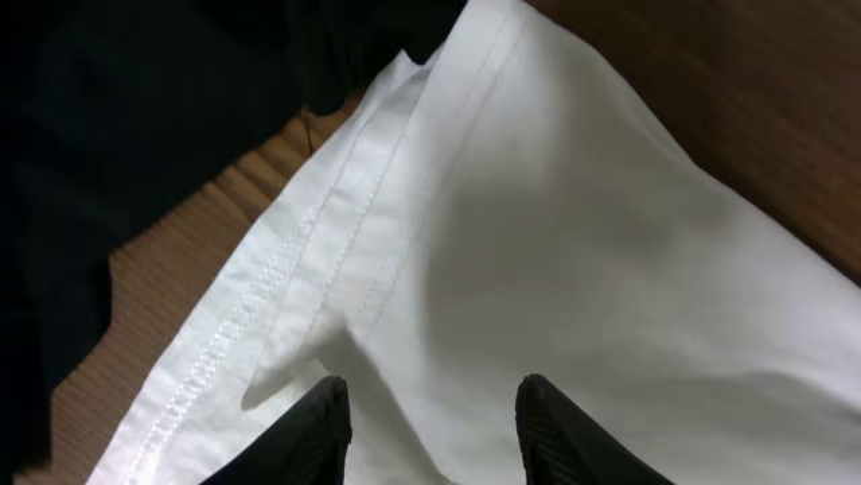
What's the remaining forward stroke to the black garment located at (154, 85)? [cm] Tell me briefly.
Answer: 7.9 cm more.
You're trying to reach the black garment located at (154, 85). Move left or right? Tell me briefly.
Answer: From what I can see, left.
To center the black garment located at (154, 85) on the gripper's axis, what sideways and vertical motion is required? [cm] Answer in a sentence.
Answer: It's 9.1 cm to the left and 5.6 cm up in the gripper's frame.
